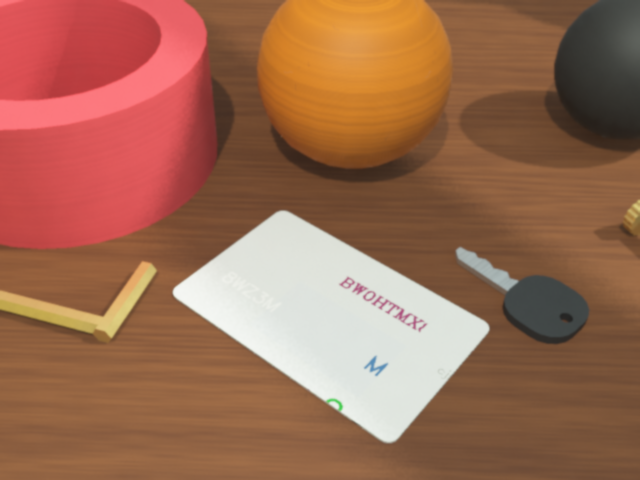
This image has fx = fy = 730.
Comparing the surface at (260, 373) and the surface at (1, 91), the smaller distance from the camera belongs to the surface at (260, 373).
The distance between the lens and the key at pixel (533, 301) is 22.8 centimeters.
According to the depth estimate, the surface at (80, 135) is 22.1 centimeters from the camera.
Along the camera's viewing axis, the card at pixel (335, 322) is 22.4 centimeters out.
